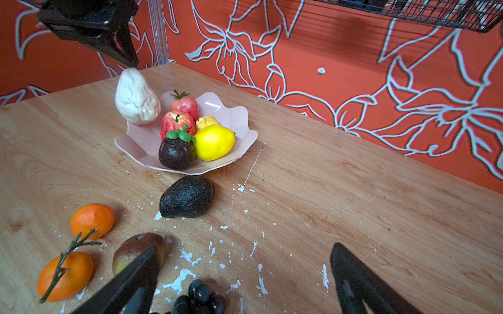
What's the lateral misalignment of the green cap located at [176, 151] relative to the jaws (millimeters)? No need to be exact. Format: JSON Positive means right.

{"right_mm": -116}

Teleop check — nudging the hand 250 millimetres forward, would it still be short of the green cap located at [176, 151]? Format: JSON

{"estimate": false}

